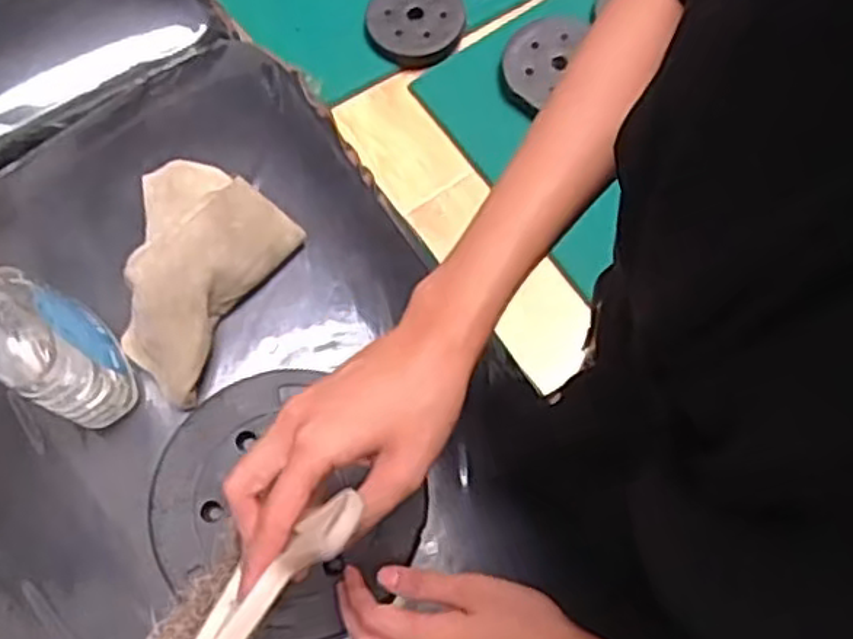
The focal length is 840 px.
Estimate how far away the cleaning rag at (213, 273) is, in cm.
58.7
